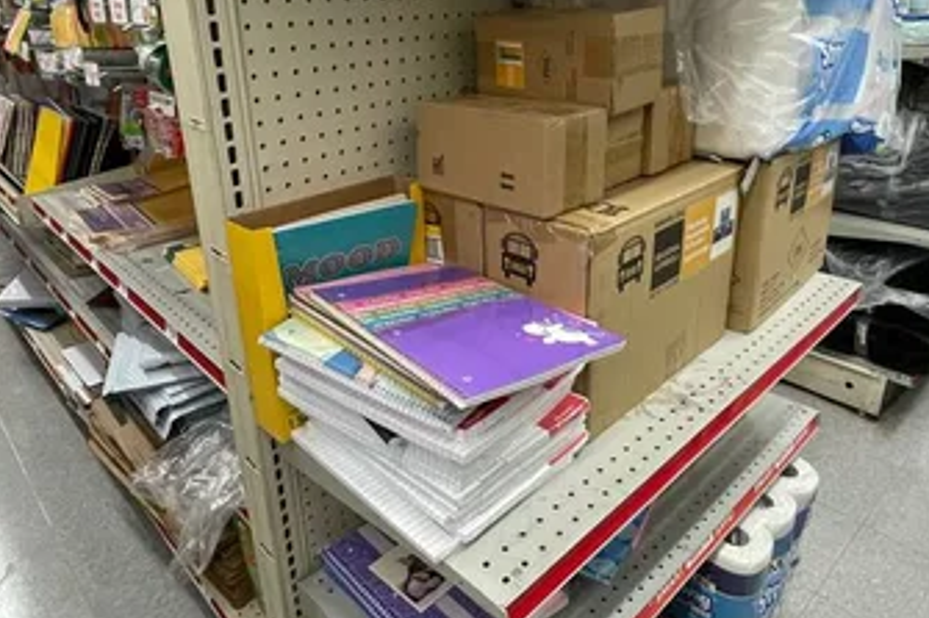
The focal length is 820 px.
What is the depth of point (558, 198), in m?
0.779
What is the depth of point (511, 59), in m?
0.896
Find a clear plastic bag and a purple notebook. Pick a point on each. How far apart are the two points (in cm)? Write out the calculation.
Clear plastic bag: at (788, 42), depth: about 89.0 cm
Purple notebook: at (456, 331), depth: about 72.0 cm
Difference across the image: about 46.3 cm
Depth difference = 89.0 - 72.0 = 17.0 cm
Total distance = sqrt(difference across the image^2 + depth difference^2) = sqrt(46.3^2 + 17.0^2) = 49.3 cm
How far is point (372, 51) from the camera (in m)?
0.879
